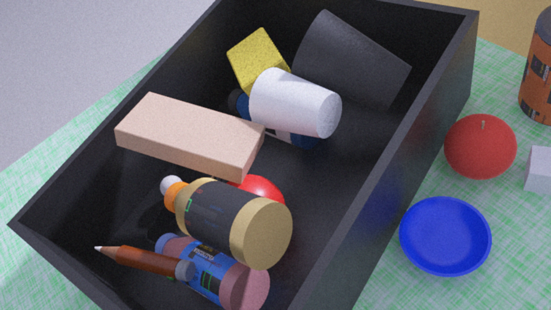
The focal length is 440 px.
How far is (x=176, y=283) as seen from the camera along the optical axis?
0.47 m

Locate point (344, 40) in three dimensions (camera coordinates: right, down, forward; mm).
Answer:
(67, -111, 423)

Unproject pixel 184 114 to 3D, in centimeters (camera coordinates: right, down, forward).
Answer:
(-9.4, -4.1, 44.8)

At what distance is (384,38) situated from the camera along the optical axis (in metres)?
0.50

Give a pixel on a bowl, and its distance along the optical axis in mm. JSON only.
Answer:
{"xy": [445, 236], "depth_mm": 418}

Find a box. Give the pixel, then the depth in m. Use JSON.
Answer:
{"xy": [191, 136], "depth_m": 0.425}

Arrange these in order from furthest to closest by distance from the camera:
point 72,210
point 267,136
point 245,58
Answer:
point 267,136
point 245,58
point 72,210

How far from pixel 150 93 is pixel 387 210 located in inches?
10.67

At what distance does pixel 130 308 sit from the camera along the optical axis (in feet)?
1.25

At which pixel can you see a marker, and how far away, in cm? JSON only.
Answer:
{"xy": [151, 261], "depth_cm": 39.8}

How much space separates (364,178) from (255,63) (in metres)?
0.18

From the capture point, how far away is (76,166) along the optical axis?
457mm

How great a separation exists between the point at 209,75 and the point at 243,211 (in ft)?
0.95

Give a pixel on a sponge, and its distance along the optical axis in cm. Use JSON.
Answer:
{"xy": [254, 58], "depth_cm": 50.6}

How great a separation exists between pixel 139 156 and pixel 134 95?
0.08m

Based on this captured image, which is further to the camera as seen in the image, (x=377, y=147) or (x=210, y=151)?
(x=377, y=147)

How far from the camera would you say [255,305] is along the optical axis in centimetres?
38.8

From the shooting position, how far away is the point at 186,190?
0.37 metres

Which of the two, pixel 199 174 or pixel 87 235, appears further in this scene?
pixel 199 174

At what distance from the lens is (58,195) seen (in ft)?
1.48

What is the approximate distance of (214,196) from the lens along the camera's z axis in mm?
352
